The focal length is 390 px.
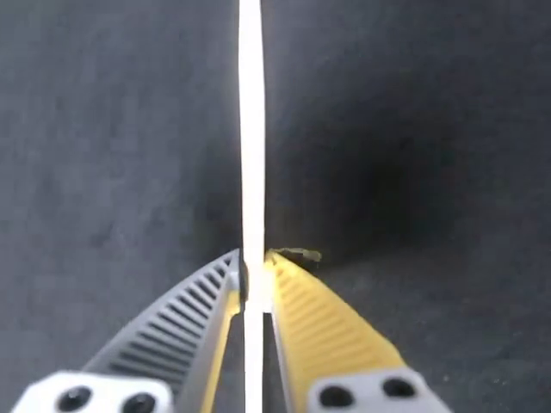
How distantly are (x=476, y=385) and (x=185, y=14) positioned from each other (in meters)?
0.17

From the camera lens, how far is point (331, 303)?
0.335 ft

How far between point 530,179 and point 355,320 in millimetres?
62

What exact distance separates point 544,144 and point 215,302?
94 millimetres

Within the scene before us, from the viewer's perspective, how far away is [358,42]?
0.357 ft

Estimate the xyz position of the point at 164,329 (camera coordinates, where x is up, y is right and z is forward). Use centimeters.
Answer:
(-3.1, -2.4, 9.4)

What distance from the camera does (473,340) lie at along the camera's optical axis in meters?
0.14

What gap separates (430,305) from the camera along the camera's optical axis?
0.436ft

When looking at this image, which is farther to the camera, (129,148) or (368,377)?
(129,148)

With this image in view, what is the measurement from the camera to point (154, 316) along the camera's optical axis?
0.319 ft

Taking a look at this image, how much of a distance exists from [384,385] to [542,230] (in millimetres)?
75

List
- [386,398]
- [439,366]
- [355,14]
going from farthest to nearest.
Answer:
[439,366]
[355,14]
[386,398]

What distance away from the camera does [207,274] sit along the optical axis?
11.6cm

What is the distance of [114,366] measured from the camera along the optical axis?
0.08 m

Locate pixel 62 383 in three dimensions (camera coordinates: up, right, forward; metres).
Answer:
(-0.034, -0.038, 0.073)

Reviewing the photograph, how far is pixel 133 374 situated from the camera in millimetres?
81

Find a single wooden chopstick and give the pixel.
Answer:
(250, 130)

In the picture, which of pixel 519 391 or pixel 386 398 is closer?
pixel 386 398
